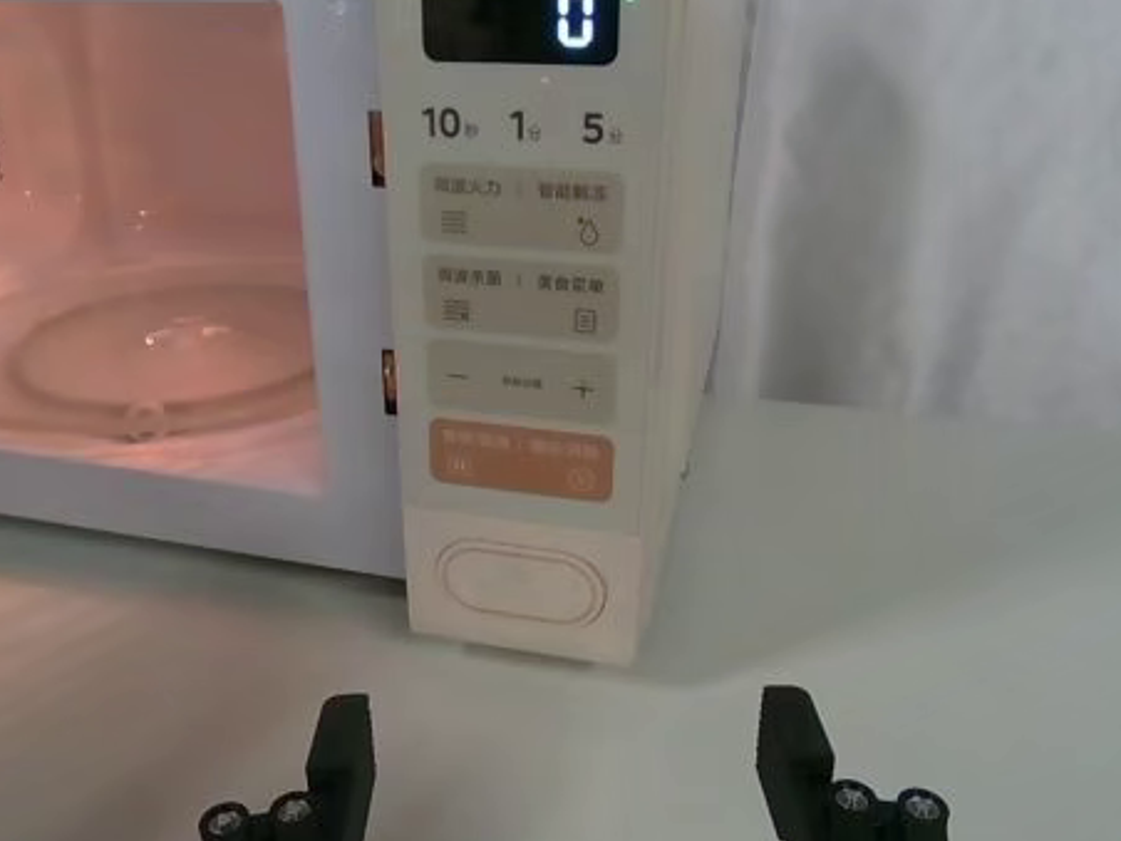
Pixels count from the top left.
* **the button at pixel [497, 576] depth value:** 32.6 centimeters
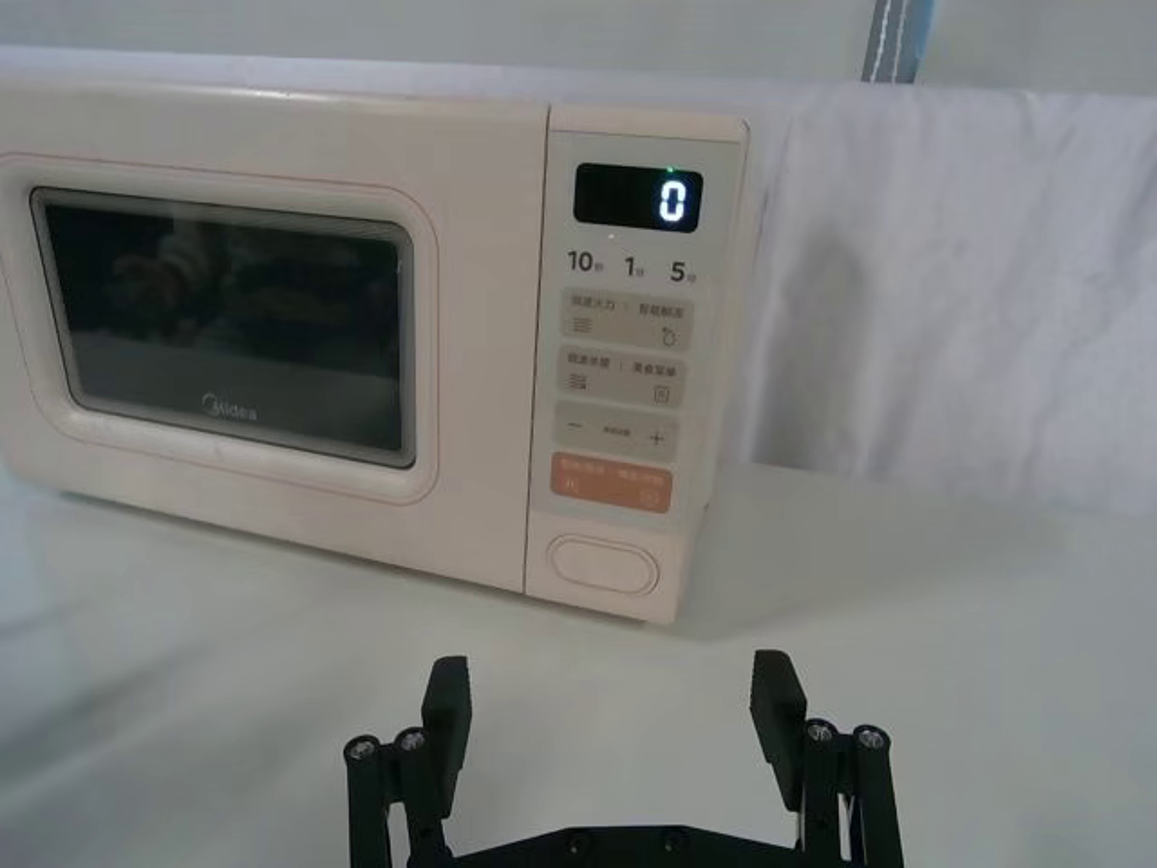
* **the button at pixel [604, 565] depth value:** 35.9 centimeters
